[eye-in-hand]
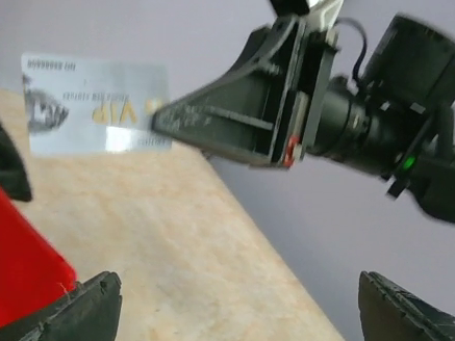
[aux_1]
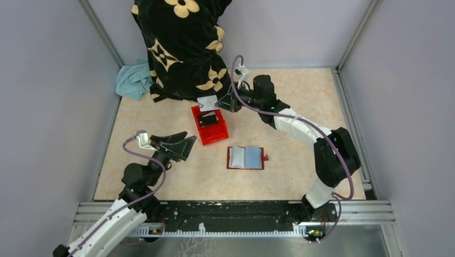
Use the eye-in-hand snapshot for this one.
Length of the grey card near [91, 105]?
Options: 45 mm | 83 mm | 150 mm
83 mm
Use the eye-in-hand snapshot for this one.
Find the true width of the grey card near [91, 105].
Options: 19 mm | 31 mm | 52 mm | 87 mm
52 mm
